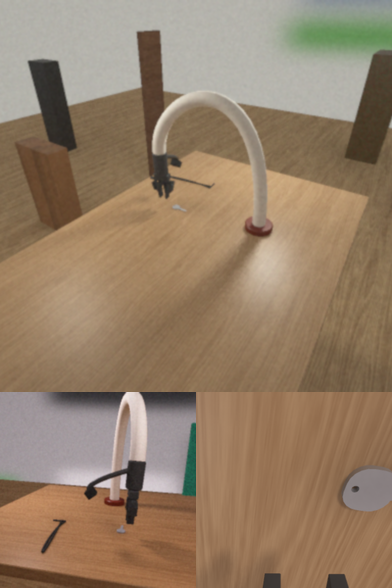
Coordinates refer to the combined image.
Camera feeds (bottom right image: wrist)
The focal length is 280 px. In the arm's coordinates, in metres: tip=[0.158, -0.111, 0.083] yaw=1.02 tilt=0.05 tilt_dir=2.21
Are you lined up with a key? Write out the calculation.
Key: at (384, 490)
Spot straight below the gripper: (296, 516)
Gap right in the picture ≈ 0.043 m
Gap up in the picture ≈ 0.019 m
Picture right, in the arm's axes = (cos(yaw), sin(yaw)) = (cos(1.02), sin(1.02)) = (0.523, 0.852)
Picture up, in the arm's axes = (-sin(yaw), cos(yaw)) = (-0.852, 0.523)
Move = gap right * picture right + gap up * picture up = 0.043 * (0.523, 0.852) + 0.019 * (-0.852, 0.523) = (0.006, 0.047) m
Goal = tip + move = (0.158, -0.111) + (0.006, 0.047) = (0.164, -0.064) m
Length of the move = sqrt(0.006^2 + 0.047^2) = 0.047 m
Lined up (within 0.02 m)? 0.047 >= 0.02, so no
